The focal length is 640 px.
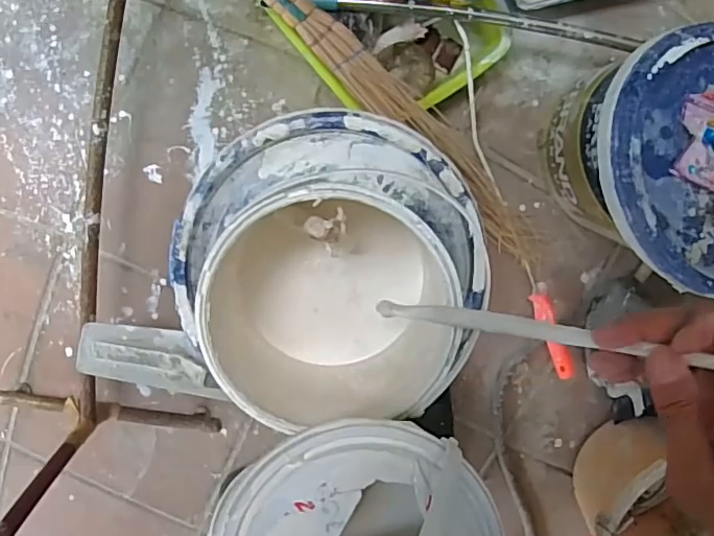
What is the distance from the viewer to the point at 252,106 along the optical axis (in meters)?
0.939

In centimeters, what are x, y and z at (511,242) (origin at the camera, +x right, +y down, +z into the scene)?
(22.4, -4.3, 92.2)

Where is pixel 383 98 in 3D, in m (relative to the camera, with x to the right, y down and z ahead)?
(0.035, -0.228, 0.839)

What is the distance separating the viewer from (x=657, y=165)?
0.611m

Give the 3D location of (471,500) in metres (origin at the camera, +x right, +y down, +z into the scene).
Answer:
(0.069, 0.135, 0.357)

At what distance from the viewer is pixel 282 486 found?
338 mm

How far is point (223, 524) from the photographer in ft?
1.067

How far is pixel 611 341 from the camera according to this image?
0.285m

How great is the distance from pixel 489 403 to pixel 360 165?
0.558 m

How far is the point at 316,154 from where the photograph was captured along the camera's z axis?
602 millimetres

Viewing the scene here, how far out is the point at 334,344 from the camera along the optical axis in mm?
594

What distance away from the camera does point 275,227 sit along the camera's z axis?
1.875ft

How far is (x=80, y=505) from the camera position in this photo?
1.045 m
